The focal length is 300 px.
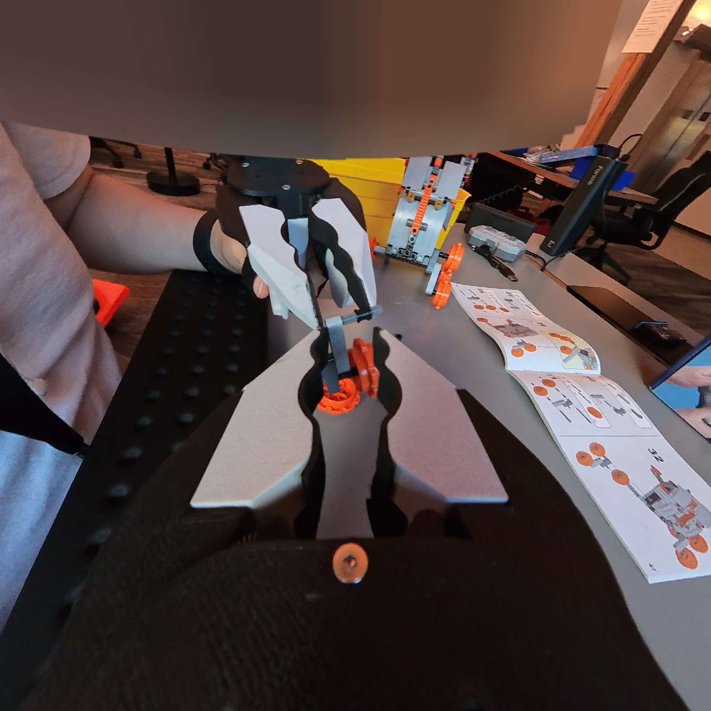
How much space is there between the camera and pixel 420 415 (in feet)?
0.278

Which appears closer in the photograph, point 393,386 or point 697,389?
point 393,386

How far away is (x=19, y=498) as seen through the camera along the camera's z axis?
161mm

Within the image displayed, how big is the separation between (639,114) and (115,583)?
24.345 ft

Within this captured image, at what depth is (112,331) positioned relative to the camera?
116.6cm

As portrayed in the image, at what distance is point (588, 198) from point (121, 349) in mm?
1454

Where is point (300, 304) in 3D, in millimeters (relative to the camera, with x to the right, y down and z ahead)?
(-28, -27, 154)

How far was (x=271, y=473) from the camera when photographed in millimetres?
69

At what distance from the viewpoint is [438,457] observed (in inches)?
2.86

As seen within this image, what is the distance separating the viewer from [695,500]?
239 mm

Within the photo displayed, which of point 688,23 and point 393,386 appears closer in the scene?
point 393,386

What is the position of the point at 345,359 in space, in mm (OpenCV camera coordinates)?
(-5, 2, 162)

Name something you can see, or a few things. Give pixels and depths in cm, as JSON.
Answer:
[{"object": "grey hub", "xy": [496, 242], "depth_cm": 55.7}, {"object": "yellow bin", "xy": [369, 192], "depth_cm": 43.0}, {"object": "beam", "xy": [338, 342], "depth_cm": 15.5}, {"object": "black perforated board", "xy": [173, 365], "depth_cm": 22.1}, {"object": "grey-orange model", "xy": [423, 223], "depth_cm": 34.5}, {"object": "open instruction booklet", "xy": [577, 403], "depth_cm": 29.1}]

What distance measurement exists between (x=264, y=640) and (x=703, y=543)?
0.327 m

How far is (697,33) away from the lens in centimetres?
380.0

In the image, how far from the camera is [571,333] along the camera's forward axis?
1.256 feet

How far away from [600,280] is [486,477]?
71.7 centimetres

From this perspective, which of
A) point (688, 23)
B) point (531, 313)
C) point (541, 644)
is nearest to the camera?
point (541, 644)
